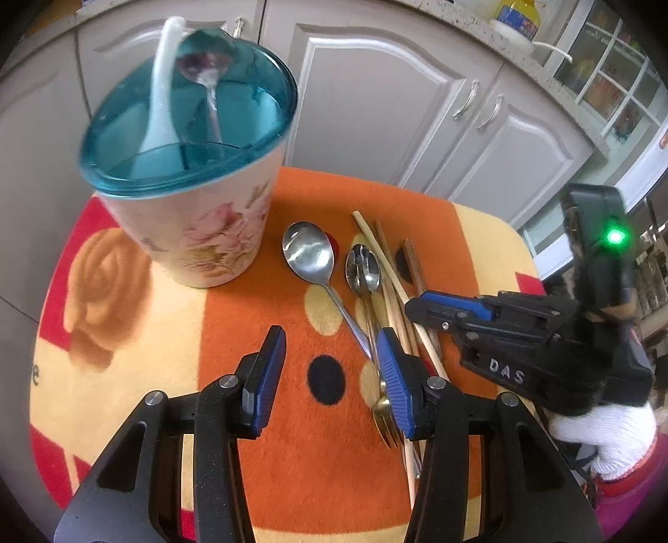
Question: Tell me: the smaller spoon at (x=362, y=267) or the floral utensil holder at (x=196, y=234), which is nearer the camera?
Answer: floral utensil holder

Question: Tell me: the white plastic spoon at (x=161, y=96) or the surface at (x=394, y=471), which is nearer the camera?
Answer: white plastic spoon at (x=161, y=96)

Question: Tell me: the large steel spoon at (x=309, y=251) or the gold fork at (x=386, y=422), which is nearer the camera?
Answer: gold fork

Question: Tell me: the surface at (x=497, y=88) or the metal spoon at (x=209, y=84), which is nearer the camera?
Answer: metal spoon at (x=209, y=84)

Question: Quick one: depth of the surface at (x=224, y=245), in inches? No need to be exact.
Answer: 5

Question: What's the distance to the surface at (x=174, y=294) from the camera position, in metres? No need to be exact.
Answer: 0.17

